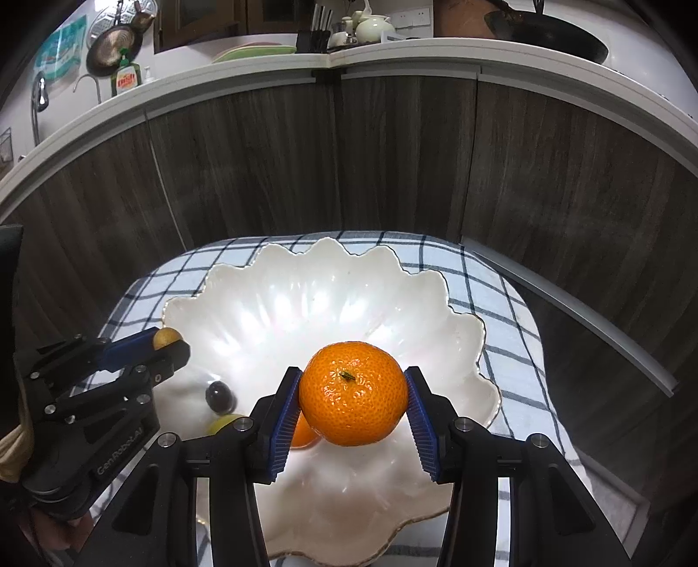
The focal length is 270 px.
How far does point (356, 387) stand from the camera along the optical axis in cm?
9.5

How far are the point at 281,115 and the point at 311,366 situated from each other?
605 millimetres

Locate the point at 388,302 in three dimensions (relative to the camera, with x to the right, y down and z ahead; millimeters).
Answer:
(34, 1, 256)

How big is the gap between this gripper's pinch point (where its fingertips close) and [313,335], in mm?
146

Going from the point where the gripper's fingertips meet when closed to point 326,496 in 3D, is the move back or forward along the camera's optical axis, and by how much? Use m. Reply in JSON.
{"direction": "forward", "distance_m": 0.022}

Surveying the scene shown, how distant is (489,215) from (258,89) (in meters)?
0.539

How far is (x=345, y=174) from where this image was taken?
66.5 centimetres

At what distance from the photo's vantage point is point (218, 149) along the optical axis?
44.2 centimetres

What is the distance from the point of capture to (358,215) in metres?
0.714

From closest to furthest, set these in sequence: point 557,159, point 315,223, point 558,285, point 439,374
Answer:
point 439,374 → point 557,159 → point 558,285 → point 315,223

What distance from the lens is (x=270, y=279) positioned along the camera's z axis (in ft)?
0.906

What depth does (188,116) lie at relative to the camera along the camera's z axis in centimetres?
35.5

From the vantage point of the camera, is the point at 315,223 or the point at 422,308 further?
the point at 315,223

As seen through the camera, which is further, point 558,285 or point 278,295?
point 558,285

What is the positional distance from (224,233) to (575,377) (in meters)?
0.834

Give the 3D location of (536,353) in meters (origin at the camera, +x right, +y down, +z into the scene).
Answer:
(0.197, 0.056, 0.236)

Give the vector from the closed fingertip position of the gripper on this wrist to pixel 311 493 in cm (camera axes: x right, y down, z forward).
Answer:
(-3.1, 10.1, 2.5)

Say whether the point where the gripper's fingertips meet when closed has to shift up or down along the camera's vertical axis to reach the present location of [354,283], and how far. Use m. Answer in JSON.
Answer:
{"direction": "up", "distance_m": 0.054}

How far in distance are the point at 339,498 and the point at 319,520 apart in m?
0.023

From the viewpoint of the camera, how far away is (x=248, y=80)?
388 mm

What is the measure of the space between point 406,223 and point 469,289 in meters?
0.338

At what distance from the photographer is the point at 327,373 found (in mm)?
100

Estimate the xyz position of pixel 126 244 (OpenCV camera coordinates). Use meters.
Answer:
(-0.465, -0.117, 0.395)

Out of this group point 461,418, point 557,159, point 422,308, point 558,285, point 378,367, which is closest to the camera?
point 461,418

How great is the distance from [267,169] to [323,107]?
216 millimetres

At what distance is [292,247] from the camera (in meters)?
0.386

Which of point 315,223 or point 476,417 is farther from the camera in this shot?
point 315,223
